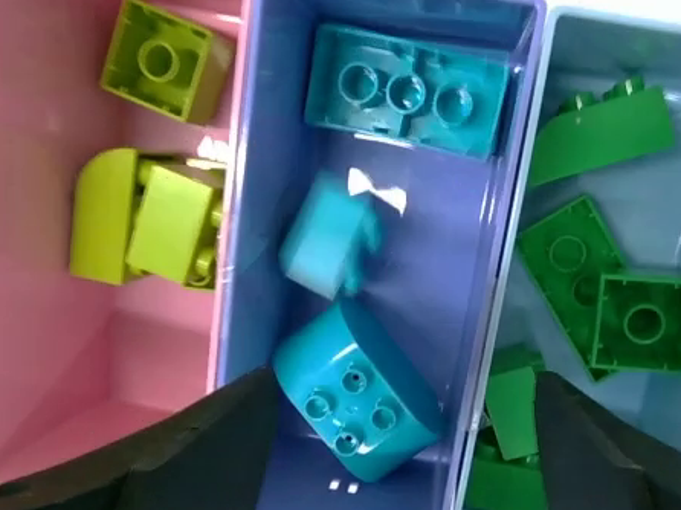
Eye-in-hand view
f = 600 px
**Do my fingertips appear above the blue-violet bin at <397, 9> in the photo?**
No

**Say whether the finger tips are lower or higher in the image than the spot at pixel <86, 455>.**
Higher

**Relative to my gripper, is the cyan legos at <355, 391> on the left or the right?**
Left

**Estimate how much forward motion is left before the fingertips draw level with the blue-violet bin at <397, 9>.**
9.6 cm

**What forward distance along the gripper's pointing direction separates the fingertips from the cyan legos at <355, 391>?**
2.5 cm

